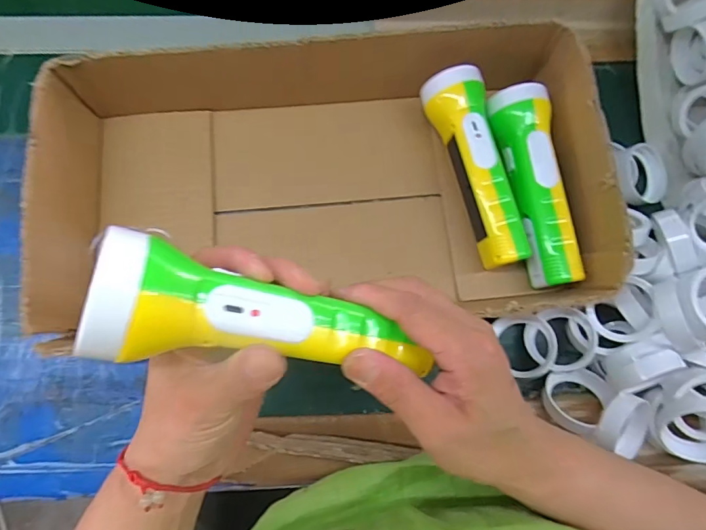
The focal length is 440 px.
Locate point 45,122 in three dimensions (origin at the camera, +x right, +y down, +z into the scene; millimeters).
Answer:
(-237, -110, 340)

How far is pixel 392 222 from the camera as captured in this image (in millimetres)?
406

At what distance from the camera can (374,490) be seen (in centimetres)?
29.9

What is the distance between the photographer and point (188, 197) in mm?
396

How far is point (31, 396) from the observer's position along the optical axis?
363 millimetres

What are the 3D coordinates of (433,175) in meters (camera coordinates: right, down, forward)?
(0.076, -0.084, 0.414)

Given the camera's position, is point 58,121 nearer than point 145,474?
No

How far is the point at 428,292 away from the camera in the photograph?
23.7 cm

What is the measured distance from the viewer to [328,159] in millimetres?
416

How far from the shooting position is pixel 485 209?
36.0cm

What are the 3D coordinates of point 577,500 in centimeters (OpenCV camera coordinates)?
(11.1, 11.7, 21.8)

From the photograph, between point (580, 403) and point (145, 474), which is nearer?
point (145, 474)

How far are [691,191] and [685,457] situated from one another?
22.1cm

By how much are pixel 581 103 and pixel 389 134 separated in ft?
0.536

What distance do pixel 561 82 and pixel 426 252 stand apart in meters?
0.187

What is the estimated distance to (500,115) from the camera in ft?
1.267

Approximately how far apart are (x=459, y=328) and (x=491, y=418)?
0.145 feet

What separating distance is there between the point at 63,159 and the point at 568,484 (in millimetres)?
417

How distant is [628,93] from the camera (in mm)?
447

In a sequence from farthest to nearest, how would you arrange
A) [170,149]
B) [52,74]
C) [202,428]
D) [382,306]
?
[170,149], [52,74], [382,306], [202,428]

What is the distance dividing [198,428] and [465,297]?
255 millimetres

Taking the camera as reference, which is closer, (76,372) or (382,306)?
(382,306)

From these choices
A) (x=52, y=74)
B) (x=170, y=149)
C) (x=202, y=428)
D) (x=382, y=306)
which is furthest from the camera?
(x=170, y=149)
